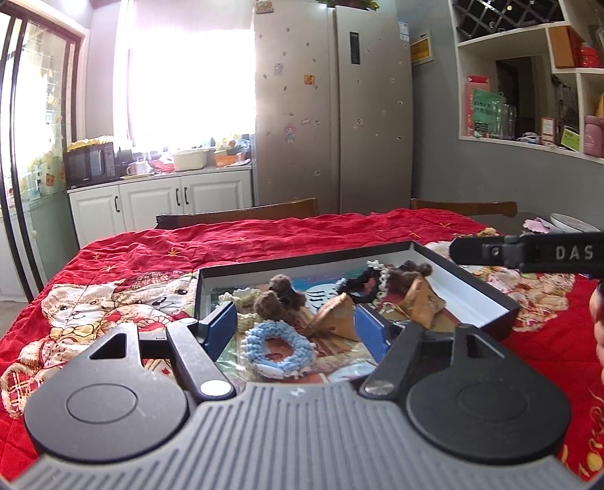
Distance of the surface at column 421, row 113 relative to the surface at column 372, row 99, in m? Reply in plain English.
The Euclidean distance from the surface at column 372, row 99 to the surface at column 421, row 113 measures 0.338m.
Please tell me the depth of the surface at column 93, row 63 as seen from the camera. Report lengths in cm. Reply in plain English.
Measured from the camera, the surface at column 93, row 63 is 148.5cm away.
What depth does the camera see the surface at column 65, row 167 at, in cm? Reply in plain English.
From where the picture was taken, the surface at column 65, row 167 is about 143.7cm away.
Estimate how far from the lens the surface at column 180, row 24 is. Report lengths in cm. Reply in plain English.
From where the picture was taken, the surface at column 180, row 24 is about 161.0cm away.
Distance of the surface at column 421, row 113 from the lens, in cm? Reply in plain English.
The camera sees the surface at column 421, row 113 at a depth of 144.7cm.
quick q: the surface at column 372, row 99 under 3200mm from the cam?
yes
